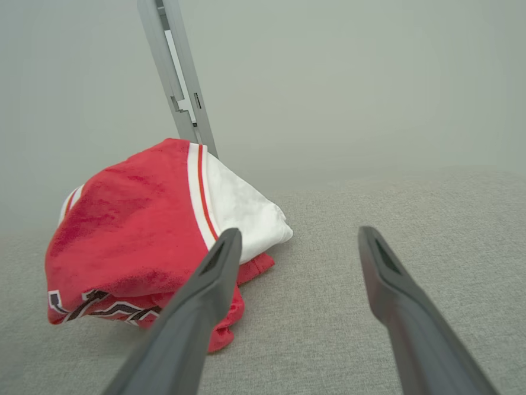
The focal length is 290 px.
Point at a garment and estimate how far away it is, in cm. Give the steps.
Position in the image: (144, 218)
Opposite edges: (47, 286), (253, 188)
Size in the image = sqrt((253 - 47)^2 + (286 - 188)^2) = 228 px
Physical size: about 18.2 cm
Distance = focal length * physical size / size in the image = 290 * 18.2 / 228 = 23.1 cm
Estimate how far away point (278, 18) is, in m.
0.602
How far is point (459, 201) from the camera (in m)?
0.367
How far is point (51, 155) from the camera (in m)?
0.725
